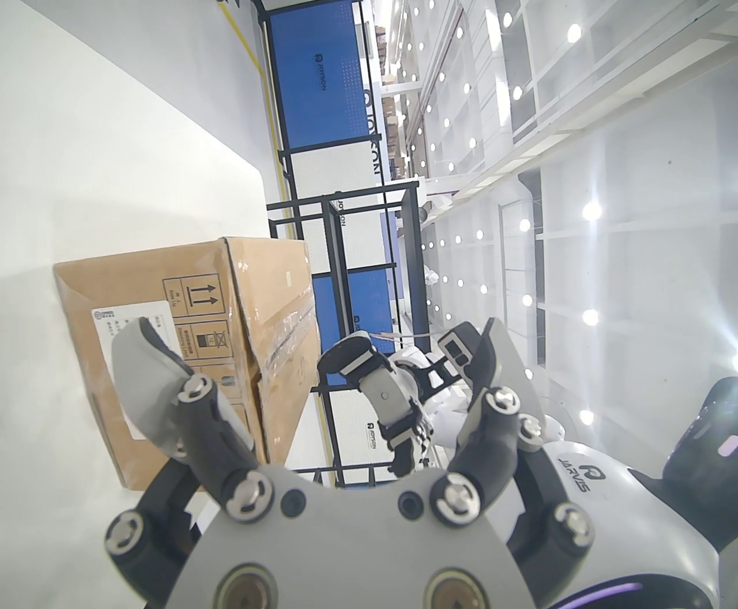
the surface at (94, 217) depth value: 26 cm
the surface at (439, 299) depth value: 634 cm
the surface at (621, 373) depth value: 351 cm
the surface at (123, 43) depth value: 99 cm
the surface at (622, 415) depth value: 350 cm
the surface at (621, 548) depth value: 29 cm
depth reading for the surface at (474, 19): 383 cm
